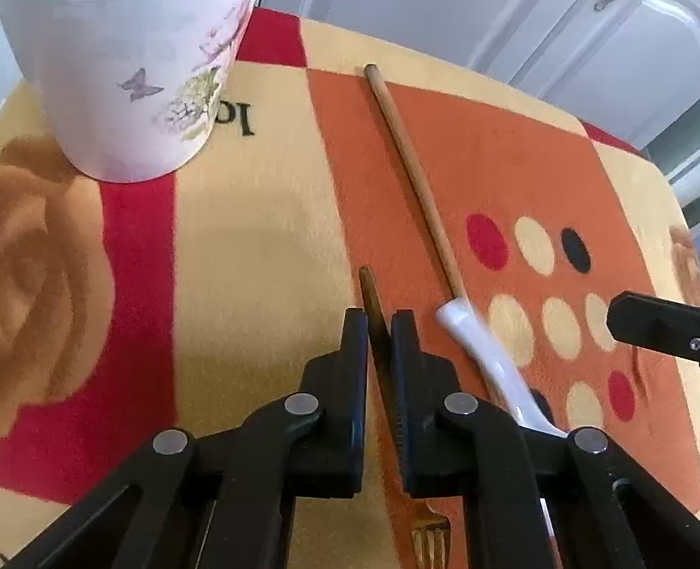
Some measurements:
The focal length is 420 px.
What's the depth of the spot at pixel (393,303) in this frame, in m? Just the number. 0.202
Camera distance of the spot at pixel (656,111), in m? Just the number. 0.670
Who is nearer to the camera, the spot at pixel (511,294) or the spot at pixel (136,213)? spot at pixel (136,213)
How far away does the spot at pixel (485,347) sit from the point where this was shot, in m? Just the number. 0.201
